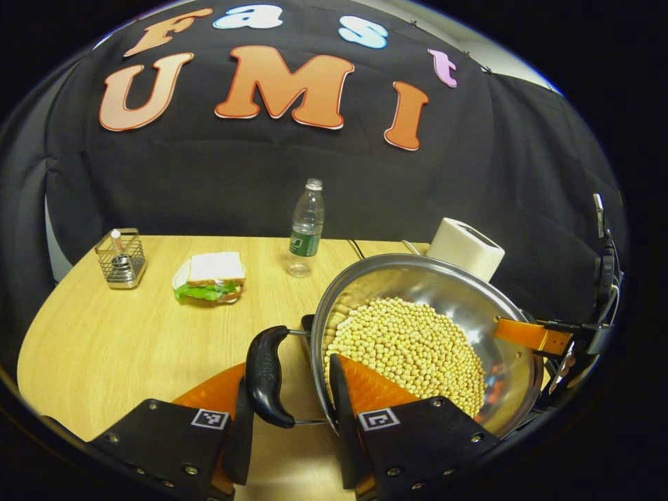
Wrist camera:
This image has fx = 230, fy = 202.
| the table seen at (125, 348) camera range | 7 inches |
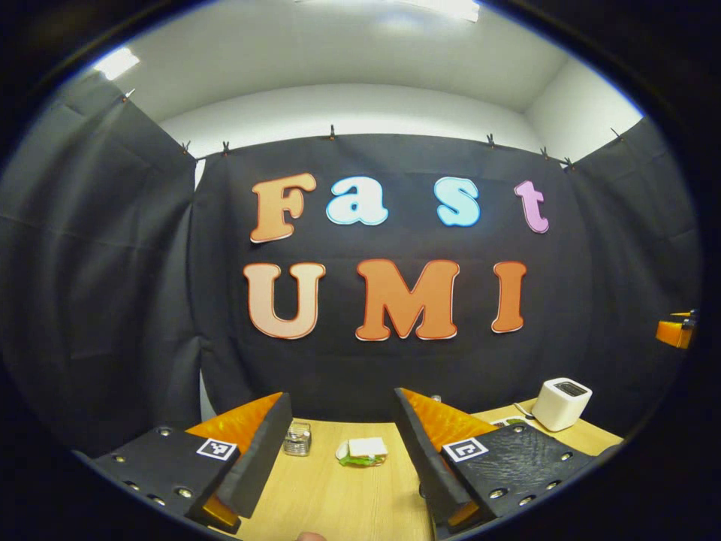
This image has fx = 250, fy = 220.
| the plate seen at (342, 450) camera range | 21 inches |
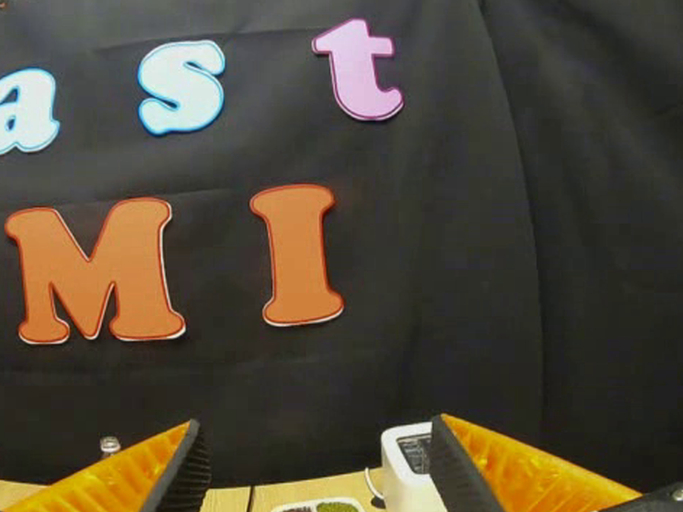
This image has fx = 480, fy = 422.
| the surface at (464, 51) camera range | 40 inches |
